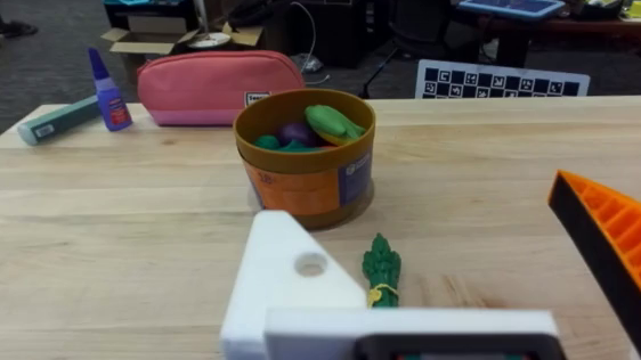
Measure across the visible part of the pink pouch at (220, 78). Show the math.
Actual size: about 10.6 cm
Opposite edges: (220, 50), (220, 125)
Size in the image = 125 - 50 = 75 px
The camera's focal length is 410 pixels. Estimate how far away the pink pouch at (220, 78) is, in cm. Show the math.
Distance = focal length * actual size / size in the image = 410 * 10.6 / 75 = 57.9 cm
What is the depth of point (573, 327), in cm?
32.8
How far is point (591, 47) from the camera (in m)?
3.571
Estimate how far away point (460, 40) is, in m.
2.185
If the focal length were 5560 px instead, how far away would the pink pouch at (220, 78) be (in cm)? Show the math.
Distance = focal length * actual size / size in the image = 5560 * 10.6 / 75 = 785.8 cm
